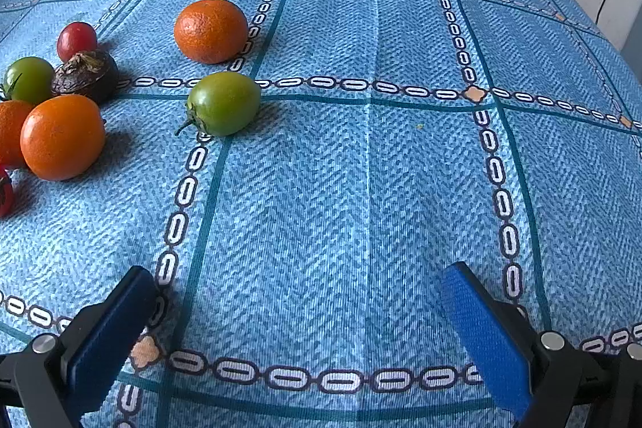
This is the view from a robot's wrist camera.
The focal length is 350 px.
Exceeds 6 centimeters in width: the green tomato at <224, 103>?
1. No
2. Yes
1.
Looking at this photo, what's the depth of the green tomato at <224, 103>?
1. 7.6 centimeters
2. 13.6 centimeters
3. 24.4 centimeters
2.
